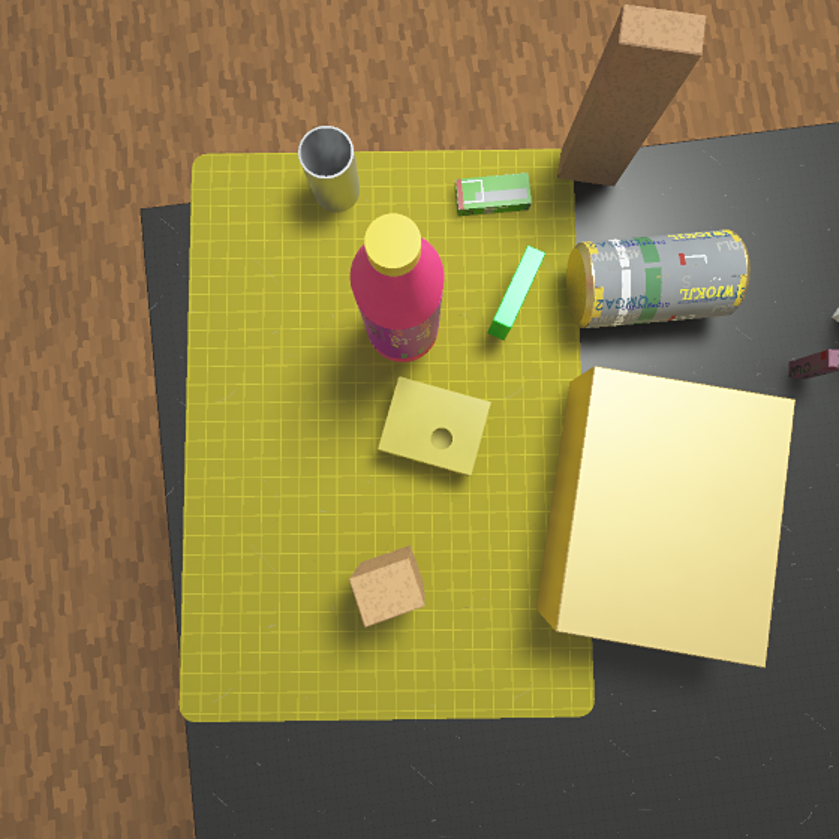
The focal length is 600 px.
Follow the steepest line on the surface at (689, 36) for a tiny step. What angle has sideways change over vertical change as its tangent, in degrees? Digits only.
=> 90
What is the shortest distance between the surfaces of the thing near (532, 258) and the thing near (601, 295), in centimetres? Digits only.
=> 2.3
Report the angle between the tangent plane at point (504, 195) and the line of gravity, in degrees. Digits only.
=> 90
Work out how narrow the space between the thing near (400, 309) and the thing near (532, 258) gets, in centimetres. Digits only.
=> 4.1
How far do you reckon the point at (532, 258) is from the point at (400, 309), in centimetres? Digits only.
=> 15.5
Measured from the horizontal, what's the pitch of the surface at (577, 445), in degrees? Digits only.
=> 89
